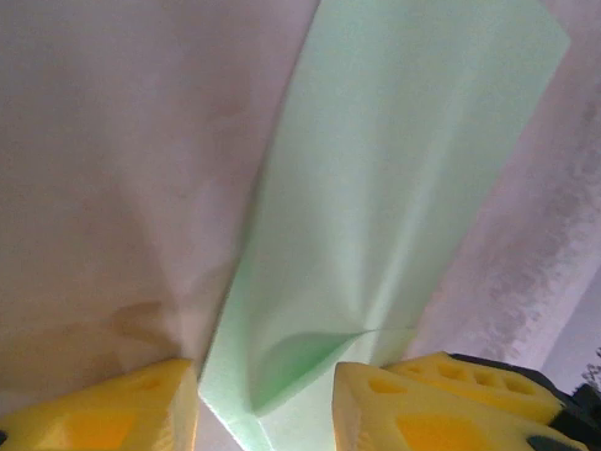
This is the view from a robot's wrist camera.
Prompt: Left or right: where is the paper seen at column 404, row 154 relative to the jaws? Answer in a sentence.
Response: The side of the gripper that the paper seen at column 404, row 154 is on is the right.

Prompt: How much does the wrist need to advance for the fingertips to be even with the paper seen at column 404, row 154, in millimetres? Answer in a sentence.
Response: In the gripper's forward direction, the gap from the tips to the paper seen at column 404, row 154 measures 41 mm.

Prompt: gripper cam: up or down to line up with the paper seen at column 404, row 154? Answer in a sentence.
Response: Pointing the TCP at the paper seen at column 404, row 154 means moving it in the image up.

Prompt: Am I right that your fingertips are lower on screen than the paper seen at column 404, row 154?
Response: Yes.

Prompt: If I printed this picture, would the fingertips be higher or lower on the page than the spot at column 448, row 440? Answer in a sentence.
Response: In the picture, the fingertips appear higher than the spot at column 448, row 440.

